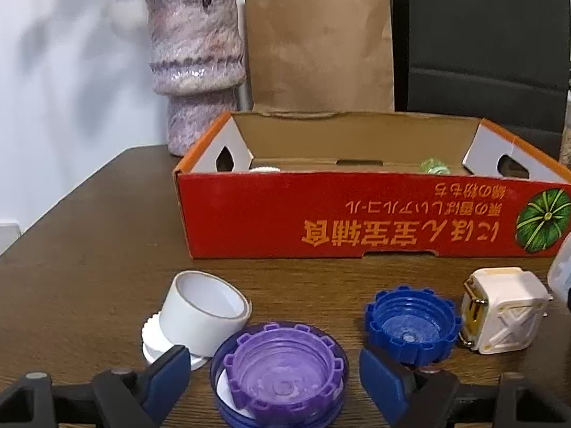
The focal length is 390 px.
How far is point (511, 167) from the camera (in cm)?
35.6
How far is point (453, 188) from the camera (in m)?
0.25
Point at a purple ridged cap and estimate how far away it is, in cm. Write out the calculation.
Location: (285, 372)
Endpoints: (229, 387), (338, 357)
Apparent size = sqrt((338 - 229)**2 + (387 - 357)**2) = 113 px
True size ~ 4.6 cm
Depth = focal length * true size / apparent size = 390 * 4.6 / 113 = 15.9 cm
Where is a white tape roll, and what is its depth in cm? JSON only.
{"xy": [201, 311], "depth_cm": 18.3}
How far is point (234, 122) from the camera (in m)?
0.45
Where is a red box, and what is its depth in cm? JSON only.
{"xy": [349, 191], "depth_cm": 25.6}
